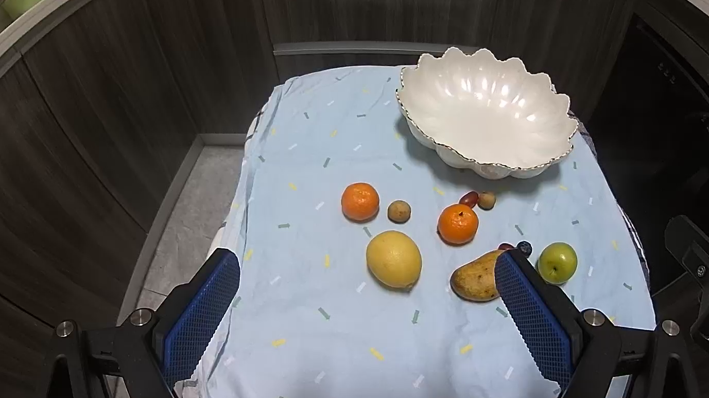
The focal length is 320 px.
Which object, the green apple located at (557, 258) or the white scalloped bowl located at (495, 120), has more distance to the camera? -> The white scalloped bowl is farther.
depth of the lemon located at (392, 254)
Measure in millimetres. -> 298 millimetres from the camera.
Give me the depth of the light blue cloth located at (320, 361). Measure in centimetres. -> About 26.4 centimetres from the camera.
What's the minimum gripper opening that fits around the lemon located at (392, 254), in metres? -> The lemon located at (392, 254): about 0.054 metres.
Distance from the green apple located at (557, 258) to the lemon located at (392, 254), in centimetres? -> About 18.5 centimetres.
